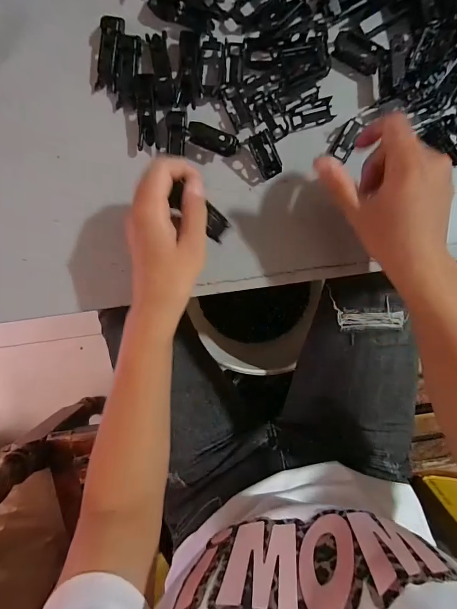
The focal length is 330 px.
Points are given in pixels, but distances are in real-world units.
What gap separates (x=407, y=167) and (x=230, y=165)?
157 millimetres

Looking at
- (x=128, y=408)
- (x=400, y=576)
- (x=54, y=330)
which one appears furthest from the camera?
(x=54, y=330)

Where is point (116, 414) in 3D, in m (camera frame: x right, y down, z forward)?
(-0.092, 0.091, 0.270)

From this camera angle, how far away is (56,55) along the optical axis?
13.56 inches

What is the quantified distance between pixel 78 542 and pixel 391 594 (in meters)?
0.23

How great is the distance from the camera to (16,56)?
1.085 ft

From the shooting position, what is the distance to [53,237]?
0.43 metres

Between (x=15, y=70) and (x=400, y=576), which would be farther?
(x=15, y=70)

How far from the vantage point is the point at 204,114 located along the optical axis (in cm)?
31.3

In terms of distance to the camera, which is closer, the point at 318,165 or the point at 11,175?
the point at 318,165

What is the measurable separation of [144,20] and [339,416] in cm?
48.9

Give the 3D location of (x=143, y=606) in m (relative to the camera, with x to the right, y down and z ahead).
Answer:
(-0.058, 0.207, 0.223)

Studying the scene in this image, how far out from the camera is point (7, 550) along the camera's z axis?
0.66 meters

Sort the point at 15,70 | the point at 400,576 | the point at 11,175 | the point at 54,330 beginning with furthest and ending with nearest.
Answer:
the point at 54,330, the point at 11,175, the point at 15,70, the point at 400,576

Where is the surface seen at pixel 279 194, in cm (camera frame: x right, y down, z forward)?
(4.8, -10.5, 31.3)

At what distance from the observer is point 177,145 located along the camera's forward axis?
30.5 cm

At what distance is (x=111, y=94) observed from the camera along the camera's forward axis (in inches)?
12.38

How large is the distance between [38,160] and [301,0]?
1.059 ft

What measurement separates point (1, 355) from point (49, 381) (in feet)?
0.51

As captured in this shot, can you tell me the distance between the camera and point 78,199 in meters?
0.43

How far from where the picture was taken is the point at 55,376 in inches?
39.96

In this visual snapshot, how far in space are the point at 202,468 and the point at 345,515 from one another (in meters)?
0.21

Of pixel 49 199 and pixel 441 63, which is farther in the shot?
pixel 49 199
